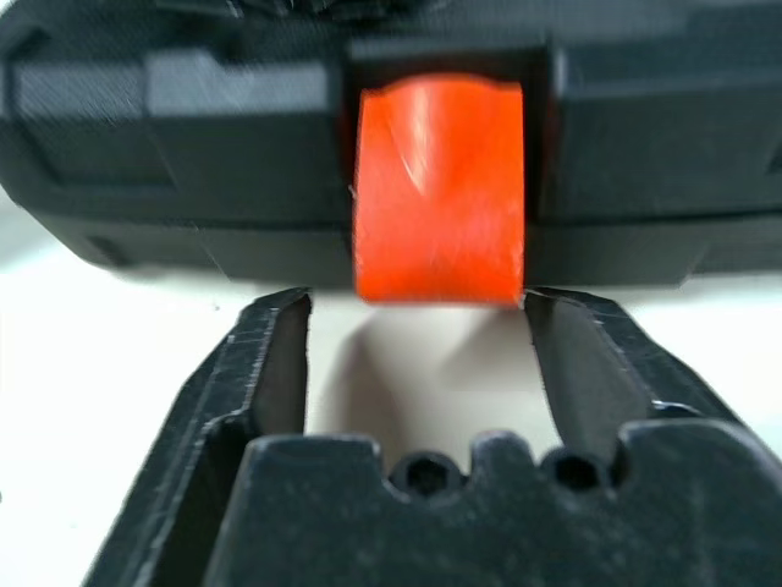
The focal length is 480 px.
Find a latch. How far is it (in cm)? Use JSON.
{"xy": [440, 184], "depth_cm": 7.7}
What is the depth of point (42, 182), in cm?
10.6
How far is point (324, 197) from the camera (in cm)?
9.5
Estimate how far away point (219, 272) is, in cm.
13.4
